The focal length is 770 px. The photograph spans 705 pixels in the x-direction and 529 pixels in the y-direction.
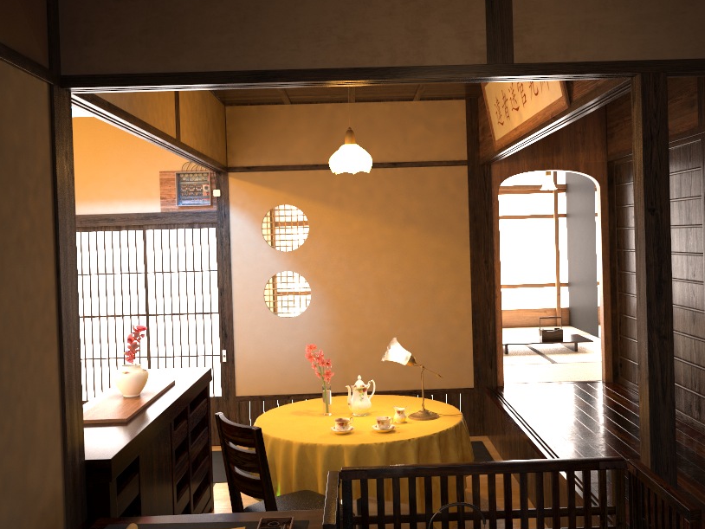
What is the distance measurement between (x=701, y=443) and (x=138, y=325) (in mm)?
3586

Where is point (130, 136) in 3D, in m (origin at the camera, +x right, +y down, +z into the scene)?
(-1.97, -1.14, 6.85)

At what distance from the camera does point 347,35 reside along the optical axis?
2.97 meters

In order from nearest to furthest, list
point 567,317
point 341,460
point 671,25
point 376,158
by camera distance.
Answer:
point 671,25 → point 341,460 → point 376,158 → point 567,317

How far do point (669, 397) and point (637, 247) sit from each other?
0.61 metres

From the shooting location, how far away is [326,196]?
6.86m

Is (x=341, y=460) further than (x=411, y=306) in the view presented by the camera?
No

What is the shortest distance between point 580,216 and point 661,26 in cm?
766

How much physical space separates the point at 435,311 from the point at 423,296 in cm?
17

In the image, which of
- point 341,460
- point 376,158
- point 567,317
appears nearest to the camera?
point 341,460

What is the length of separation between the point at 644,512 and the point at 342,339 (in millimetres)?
4251

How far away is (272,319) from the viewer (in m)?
6.91

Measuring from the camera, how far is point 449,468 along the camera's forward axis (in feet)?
9.75

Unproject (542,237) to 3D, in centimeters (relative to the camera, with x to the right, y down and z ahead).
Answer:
(383, -54, 1535)

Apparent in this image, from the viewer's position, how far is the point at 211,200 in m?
6.86

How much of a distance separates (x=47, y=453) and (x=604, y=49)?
2.58 meters

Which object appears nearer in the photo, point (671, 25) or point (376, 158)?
point (671, 25)

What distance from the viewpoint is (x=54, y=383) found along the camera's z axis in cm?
288

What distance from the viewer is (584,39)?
117 inches

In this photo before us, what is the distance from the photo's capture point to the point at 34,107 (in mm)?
2751

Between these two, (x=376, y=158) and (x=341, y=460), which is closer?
(x=341, y=460)

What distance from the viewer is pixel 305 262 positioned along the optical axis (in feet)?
22.6

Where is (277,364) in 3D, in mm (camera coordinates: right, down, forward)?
(-670, 900, 6922)
